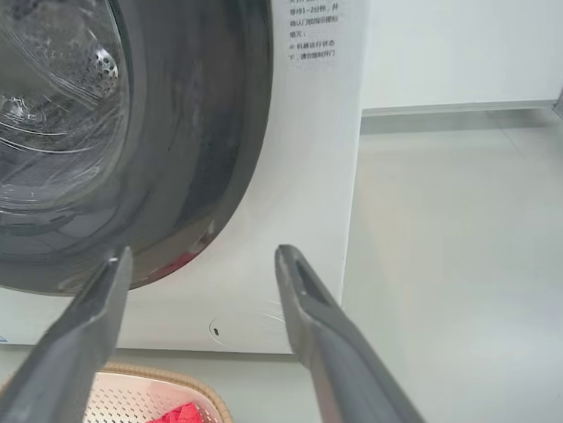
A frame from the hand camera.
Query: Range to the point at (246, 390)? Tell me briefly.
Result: The depth is 0.533 m.
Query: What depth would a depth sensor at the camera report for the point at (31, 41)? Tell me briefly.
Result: Roughly 0.282 m.
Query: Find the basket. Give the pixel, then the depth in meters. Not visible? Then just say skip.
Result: (145, 397), 0.415 m
